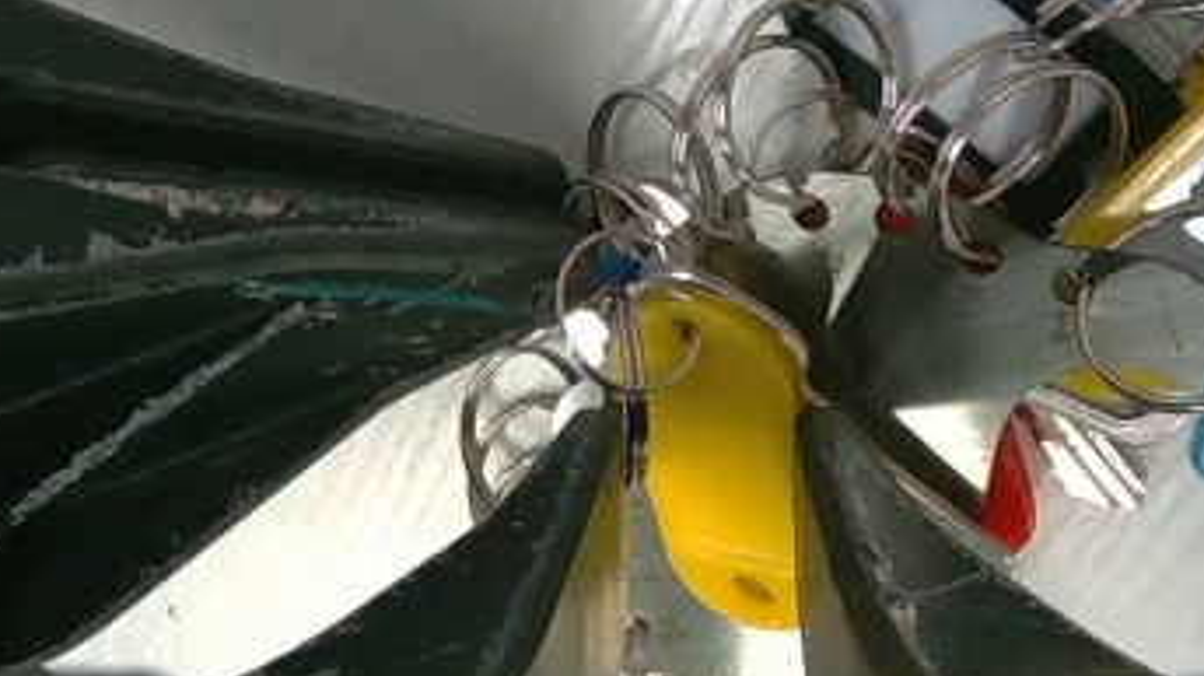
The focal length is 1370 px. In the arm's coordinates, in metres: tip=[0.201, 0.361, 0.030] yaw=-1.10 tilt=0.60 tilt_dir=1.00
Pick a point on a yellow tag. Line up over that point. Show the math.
Yellow tag: pixel (722, 422)
Going straight down, the gripper lands at: (719, 421)
Offset right in the picture ≈ 0.000 m
Offset up in the picture ≈ 0.000 m
Picture right, in the arm's axes = (cos(yaw), sin(yaw)) = (cos(-1.10), sin(-1.10)) = (0.454, -0.891)
Picture up, in the arm's axes = (-sin(yaw), cos(yaw)) = (0.891, 0.454)
Move = offset right · picture right + offset up · picture up = 0.000 · (0.454, -0.891) + 0.000 · (0.891, 0.454) = (0.000, 0.000) m
New position = tip + move = (0.201, 0.361) + (0.000, 0.000) = (0.201, 0.361) m
Distance to move = √(0.000² + 0.000²) = 0.000 m
Lined up to begin with (within 0.02 m)? 0.000 < 0.02, so yes
